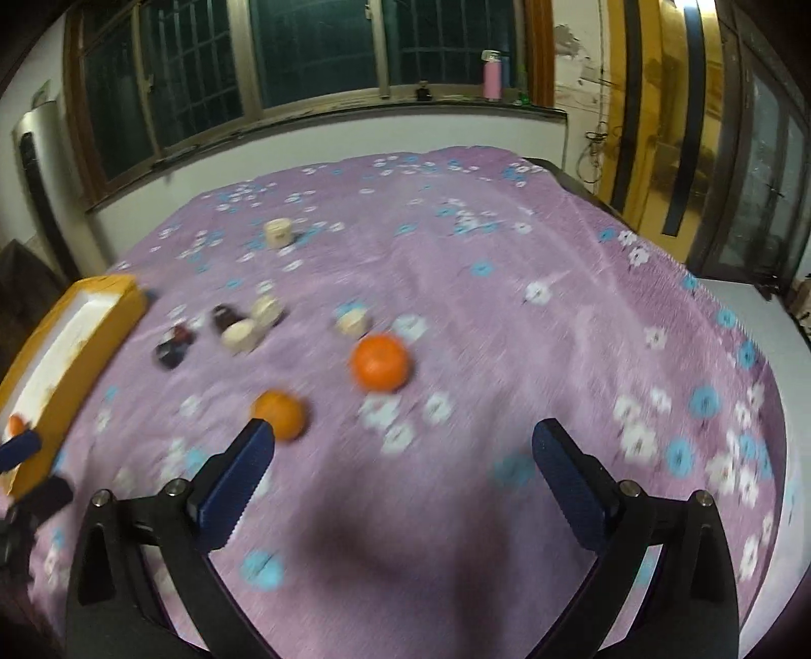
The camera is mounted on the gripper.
### how far is the flowered purple cloth at (409,529) from the orange fruit at (381,362) in real life
9.0 centimetres

### How wide is the orange fruit at (381,362), for grasping purposes?
3.4 centimetres

### Of the flowered purple cloth and the orange fruit at (381,362), which one is farther from the camera?
The orange fruit

